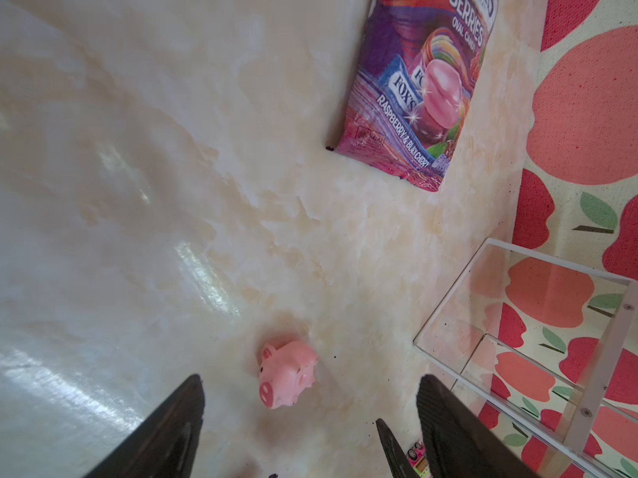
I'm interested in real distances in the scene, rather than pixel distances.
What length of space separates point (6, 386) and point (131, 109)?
0.111 m

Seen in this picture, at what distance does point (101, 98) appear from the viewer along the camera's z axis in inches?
3.74

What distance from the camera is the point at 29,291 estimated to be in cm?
9.8

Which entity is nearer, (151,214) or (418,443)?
(151,214)

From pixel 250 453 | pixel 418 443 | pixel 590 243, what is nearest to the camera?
pixel 250 453

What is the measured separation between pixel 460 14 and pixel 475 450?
0.208m

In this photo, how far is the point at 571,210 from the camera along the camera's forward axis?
441 mm

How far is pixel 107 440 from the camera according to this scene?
0.134 m

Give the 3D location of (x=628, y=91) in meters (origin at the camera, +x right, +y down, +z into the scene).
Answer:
(0.365, -0.163, 0.323)

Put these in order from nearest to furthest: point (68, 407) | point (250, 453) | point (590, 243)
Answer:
point (68, 407) < point (250, 453) < point (590, 243)

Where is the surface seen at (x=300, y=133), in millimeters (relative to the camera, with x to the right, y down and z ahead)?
(-11, -57, 153)

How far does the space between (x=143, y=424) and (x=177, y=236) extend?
7.7 cm

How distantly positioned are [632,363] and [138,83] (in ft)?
2.752

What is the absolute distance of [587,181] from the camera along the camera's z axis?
0.403 m

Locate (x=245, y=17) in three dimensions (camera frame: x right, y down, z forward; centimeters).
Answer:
(-3.3, -9.3, 11.8)

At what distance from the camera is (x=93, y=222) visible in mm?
104

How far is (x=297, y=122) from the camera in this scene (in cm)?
15.0

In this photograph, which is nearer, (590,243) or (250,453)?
(250,453)

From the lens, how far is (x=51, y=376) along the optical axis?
0.362 feet

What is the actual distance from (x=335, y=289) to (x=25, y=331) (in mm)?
172

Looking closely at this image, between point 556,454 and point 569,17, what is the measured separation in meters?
0.449

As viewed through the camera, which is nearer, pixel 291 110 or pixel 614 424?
pixel 291 110

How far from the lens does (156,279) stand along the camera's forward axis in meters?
0.126
